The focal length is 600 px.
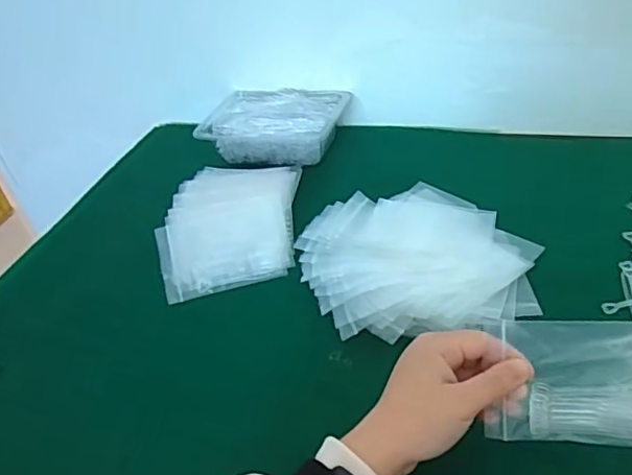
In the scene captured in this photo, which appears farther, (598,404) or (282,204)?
(282,204)

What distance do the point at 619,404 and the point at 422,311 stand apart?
165mm

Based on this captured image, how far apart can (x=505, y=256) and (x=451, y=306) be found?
0.094 meters

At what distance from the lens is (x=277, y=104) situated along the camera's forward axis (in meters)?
0.776

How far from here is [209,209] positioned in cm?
64.2

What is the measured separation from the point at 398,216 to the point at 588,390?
28.1 cm

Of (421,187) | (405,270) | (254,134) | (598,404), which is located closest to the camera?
(598,404)

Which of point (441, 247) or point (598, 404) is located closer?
point (598, 404)

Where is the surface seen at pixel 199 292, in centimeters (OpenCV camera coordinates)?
(-11.6, 5.5, 60.6)

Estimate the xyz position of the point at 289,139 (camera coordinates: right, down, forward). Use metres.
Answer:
(-0.031, -0.119, 0.730)

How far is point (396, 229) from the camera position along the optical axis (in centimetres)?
60.0

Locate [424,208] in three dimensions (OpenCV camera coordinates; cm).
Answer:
(11.4, -3.1, 62.7)

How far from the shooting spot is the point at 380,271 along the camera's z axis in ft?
1.797

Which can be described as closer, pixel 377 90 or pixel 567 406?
pixel 567 406

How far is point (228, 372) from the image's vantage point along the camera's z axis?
805 millimetres

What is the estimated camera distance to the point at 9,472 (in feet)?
1.948

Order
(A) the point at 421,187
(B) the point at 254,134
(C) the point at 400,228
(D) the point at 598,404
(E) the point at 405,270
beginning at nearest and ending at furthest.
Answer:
(D) the point at 598,404 → (E) the point at 405,270 → (C) the point at 400,228 → (A) the point at 421,187 → (B) the point at 254,134

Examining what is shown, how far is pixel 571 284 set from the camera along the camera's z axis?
0.528m

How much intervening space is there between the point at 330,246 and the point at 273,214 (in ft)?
0.243

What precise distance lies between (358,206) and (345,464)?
0.327 meters

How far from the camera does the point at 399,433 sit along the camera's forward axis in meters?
0.371

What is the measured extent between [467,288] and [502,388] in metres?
0.141

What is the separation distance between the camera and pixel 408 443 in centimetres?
36.9
